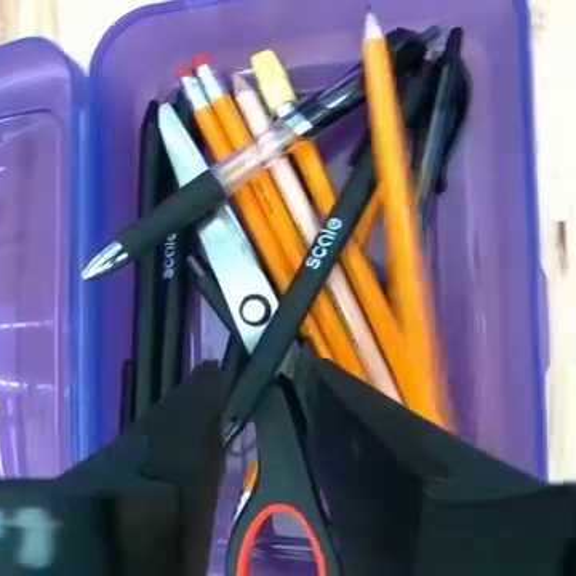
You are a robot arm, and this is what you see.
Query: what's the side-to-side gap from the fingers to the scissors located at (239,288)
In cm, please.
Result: Left: 0.4 centimeters.
